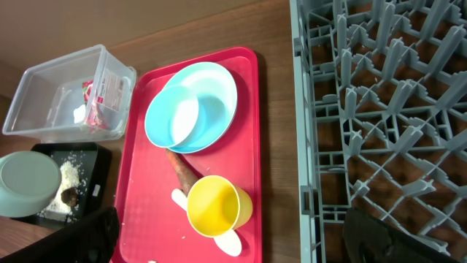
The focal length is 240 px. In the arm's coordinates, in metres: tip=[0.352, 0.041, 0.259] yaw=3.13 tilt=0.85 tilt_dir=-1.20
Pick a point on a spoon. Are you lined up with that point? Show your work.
Spoon: at (226, 245)
Going straight down, the gripper lands at: (305, 217)
Error right in the picture ≈ -0.117 m
Error up in the picture ≈ -0.039 m
Picture right, in the arm's axes = (cos(yaw), sin(yaw)) = (cos(3.13), sin(3.13)) = (-1.000, 0.012)
Picture up, in the arm's axes = (-sin(yaw), cos(yaw)) = (-0.012, -1.000)
Move = error right × picture right + error up × picture up = -0.117 × (-1.000, 0.012) + (-0.039) × (-0.012, -1.000) = (0.117, 0.038) m
Goal = tip + move = (0.352, 0.041) + (0.117, 0.038) = (0.469, 0.079) m
Length of the move = √(0.117² + 0.038²) = 0.123 m
Lined up (within 0.02 m)? 0.123 ≥ 0.02, so no
